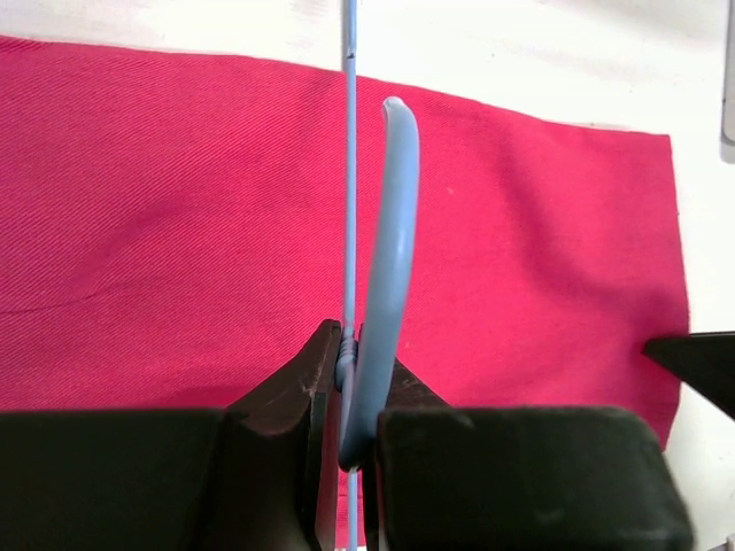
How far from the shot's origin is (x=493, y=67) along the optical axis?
30.6 cm

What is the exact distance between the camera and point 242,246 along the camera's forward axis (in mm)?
225

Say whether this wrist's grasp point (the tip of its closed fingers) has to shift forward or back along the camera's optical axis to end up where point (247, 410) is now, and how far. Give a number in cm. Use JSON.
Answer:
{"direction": "back", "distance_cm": 7.3}

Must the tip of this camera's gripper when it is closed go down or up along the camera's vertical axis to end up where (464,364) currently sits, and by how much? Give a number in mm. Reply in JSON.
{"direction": "down", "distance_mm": 35}

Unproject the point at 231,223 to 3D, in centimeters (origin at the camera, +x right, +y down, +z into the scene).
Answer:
(-6.9, -2.9, 22.2)

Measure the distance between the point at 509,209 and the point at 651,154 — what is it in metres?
0.149

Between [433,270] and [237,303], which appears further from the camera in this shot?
[433,270]

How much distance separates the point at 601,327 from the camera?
0.320 meters

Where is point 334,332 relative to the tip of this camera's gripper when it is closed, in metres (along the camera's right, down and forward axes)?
(-0.005, -0.001, -0.018)

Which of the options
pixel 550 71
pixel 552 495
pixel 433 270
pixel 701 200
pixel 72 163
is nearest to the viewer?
pixel 552 495

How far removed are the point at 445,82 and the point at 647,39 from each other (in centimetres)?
21.6

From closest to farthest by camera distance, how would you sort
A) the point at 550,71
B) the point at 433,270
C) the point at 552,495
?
the point at 552,495 < the point at 433,270 < the point at 550,71

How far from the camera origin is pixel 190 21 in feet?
0.743

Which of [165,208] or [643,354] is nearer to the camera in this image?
[165,208]

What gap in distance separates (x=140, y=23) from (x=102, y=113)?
0.054 meters

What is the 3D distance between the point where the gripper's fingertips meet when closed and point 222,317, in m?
0.099

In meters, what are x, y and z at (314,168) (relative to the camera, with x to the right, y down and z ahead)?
(-0.030, -0.061, 0.239)

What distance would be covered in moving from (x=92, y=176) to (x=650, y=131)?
409 mm

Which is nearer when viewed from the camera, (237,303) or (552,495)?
(552,495)

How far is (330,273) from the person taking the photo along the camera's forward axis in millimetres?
245

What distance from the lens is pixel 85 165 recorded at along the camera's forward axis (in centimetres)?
19.7

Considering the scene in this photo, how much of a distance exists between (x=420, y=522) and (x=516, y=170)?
299 millimetres

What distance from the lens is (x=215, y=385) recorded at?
0.724ft

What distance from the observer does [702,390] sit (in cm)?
29.7

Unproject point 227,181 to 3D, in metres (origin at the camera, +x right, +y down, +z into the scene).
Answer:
(-0.070, -0.049, 0.221)

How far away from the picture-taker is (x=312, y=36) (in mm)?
253

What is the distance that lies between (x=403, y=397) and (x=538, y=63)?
0.320 metres
